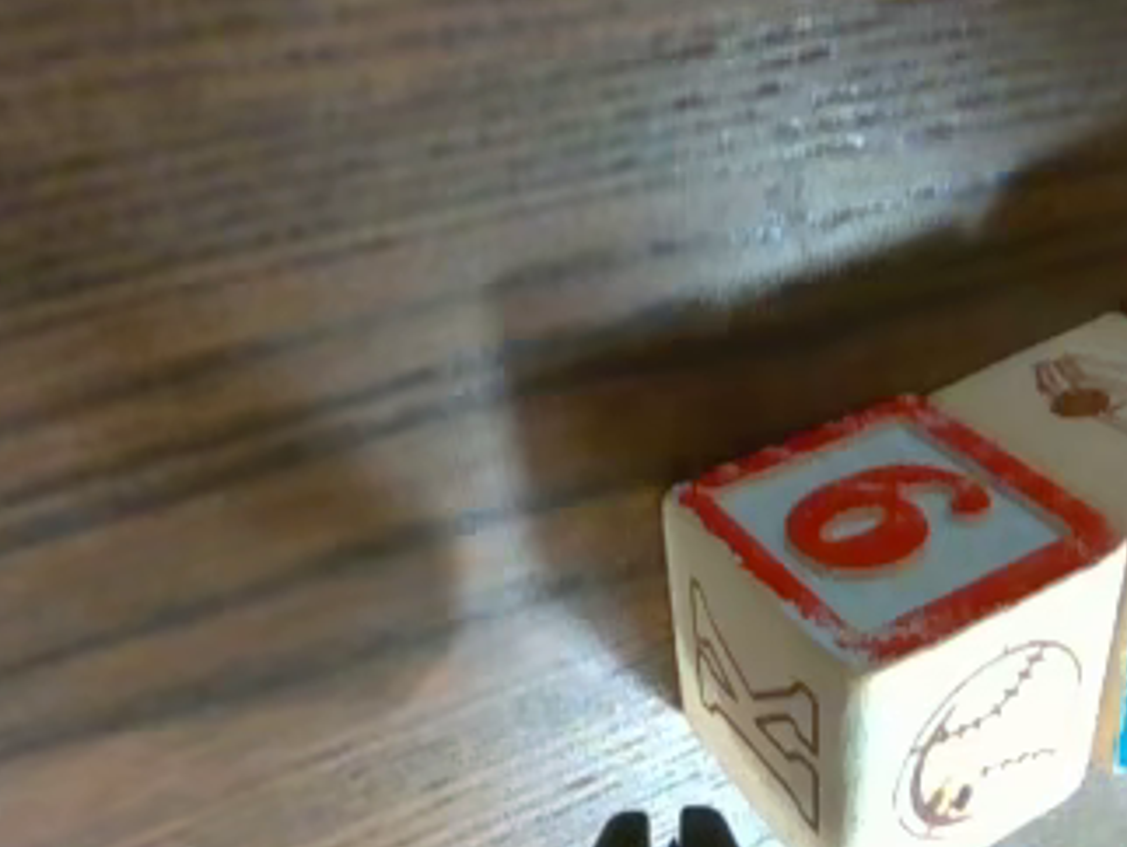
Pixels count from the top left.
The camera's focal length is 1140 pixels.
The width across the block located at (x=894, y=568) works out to 4 cm.
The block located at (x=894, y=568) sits 9 cm from the camera.
